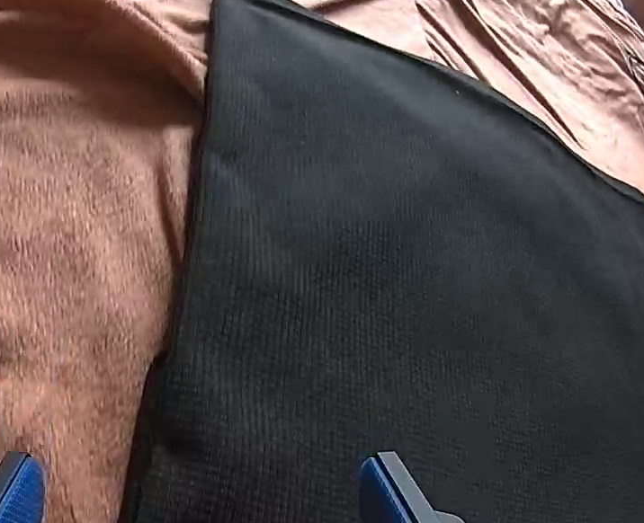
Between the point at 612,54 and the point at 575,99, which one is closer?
the point at 575,99

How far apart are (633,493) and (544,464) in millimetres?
78

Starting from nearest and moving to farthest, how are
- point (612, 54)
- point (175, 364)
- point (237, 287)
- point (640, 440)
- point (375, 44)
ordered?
point (175, 364) < point (237, 287) < point (640, 440) < point (375, 44) < point (612, 54)

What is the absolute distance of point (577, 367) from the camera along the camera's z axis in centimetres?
25.9

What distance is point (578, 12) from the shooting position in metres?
0.64

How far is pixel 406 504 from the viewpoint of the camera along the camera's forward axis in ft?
0.30

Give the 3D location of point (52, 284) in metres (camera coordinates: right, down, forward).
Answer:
(-0.085, 0.006, 0.162)

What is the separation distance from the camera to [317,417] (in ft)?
0.56

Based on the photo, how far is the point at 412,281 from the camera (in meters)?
0.23

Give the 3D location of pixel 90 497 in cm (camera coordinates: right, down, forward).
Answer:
(-6.1, 6.5, 13.2)

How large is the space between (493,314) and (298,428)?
12.0cm

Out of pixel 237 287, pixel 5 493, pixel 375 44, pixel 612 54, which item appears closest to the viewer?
pixel 5 493

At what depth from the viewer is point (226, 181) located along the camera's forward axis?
0.649ft

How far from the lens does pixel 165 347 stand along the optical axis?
162 mm

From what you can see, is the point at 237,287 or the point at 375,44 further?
the point at 375,44

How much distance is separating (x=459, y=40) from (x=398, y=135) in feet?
0.73

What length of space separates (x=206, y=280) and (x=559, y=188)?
0.886 feet

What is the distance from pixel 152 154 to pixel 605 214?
0.33m

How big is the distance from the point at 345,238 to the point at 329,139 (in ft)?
0.17

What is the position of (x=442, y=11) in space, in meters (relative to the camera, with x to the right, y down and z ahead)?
(0.120, -0.230, 0.472)

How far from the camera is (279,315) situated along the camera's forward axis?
17.9 cm

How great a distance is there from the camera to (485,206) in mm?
286

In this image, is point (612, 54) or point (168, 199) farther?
point (612, 54)
